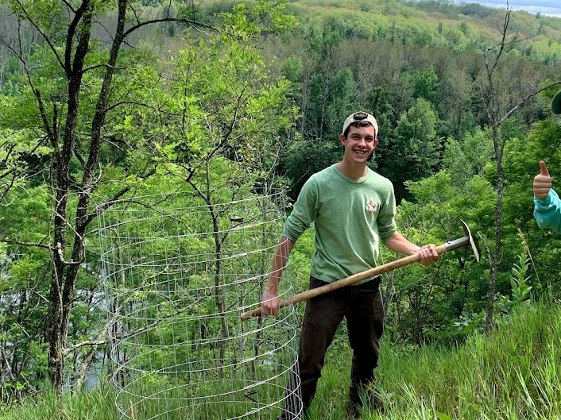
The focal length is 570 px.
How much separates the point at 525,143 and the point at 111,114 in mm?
13279

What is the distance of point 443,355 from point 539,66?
57830 millimetres

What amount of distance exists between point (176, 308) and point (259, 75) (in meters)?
4.84

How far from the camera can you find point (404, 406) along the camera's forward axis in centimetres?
326

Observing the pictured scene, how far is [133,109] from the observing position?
28.4 feet

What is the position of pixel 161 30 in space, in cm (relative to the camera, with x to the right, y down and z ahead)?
(-922, -1405, 4424)

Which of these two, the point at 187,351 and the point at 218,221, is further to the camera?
the point at 218,221

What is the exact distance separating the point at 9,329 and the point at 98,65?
1150cm

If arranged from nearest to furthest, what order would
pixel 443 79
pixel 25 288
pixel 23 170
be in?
pixel 23 170, pixel 25 288, pixel 443 79

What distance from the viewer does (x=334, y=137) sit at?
44.6m

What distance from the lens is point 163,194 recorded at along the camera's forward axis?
20.5 ft

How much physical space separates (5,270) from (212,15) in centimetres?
954

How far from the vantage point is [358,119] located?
3300mm

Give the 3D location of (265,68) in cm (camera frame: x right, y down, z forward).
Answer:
(-22, -211, 838)

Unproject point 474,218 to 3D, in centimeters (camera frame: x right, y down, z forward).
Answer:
(641, 28, 1833)

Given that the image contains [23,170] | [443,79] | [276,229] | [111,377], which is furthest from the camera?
[443,79]

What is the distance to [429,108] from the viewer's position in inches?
1828

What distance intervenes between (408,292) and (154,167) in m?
14.6

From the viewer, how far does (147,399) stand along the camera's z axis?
4281 mm

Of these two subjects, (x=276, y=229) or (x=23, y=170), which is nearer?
(x=276, y=229)

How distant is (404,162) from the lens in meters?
42.2

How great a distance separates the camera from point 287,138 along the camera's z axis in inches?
833

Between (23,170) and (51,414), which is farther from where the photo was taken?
(23,170)
